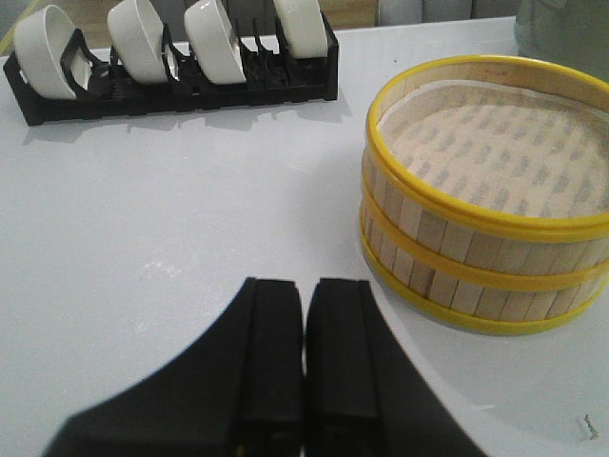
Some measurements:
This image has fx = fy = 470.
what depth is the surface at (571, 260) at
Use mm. 309 mm
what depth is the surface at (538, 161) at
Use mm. 384 mm
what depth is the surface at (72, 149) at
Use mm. 565 mm
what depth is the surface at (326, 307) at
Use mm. 101 mm
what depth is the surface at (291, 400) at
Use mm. 75 mm
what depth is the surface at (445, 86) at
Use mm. 447 mm
